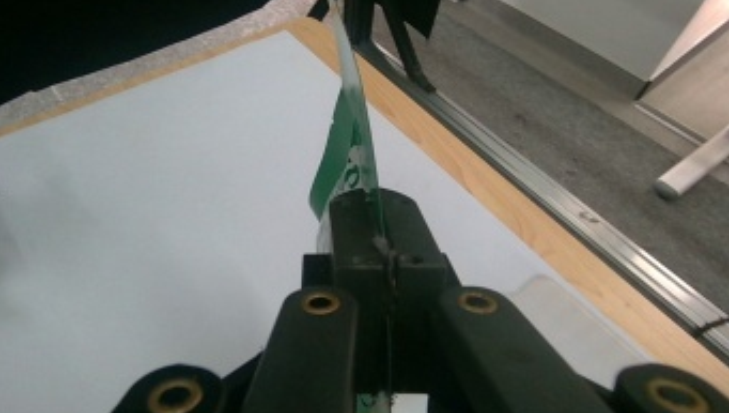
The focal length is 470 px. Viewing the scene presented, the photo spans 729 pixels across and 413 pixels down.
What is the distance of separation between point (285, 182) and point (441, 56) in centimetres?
132.2

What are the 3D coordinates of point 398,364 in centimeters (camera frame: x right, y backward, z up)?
(0.6, -8.3, -2.8)

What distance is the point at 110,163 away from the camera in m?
0.454

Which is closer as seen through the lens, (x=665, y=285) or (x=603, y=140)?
(x=665, y=285)

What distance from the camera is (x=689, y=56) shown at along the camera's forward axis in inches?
66.39

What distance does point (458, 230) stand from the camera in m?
0.450

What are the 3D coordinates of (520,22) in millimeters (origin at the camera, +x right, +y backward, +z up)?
(562, -1718, 667)

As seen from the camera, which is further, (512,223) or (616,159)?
(616,159)

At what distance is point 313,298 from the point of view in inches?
2.88

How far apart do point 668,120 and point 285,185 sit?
1.523 metres

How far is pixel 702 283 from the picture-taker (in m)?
1.214

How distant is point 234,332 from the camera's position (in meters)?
0.370

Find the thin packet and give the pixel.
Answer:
(347, 127)

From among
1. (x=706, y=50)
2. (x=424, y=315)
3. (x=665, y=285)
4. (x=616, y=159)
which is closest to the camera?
(x=424, y=315)

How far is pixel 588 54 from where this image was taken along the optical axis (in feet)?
5.284

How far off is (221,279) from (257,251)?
0.040 m

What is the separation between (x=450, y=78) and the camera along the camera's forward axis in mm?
1575

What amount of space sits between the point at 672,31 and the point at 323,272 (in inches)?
65.97
